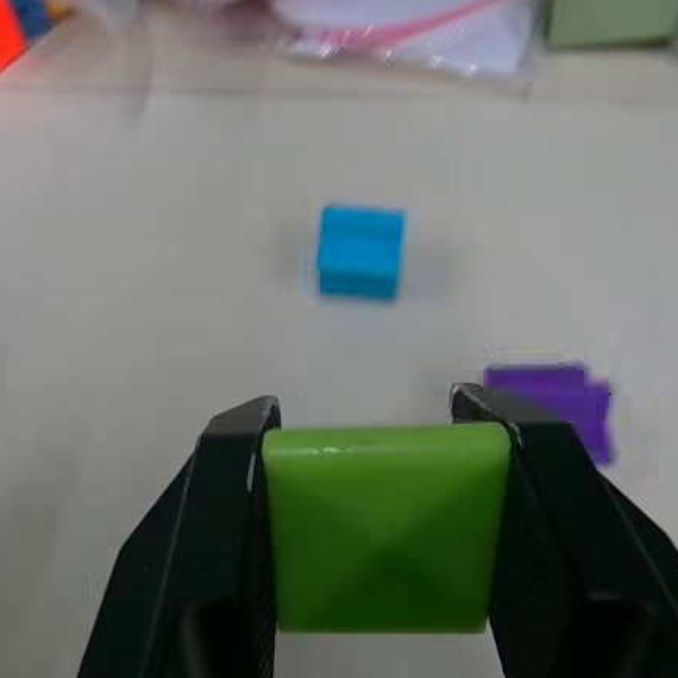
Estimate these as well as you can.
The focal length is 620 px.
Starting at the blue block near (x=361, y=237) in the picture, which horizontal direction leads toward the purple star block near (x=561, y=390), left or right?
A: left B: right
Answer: B: right
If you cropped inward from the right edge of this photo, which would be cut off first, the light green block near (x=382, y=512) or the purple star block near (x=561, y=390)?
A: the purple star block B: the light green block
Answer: A: the purple star block
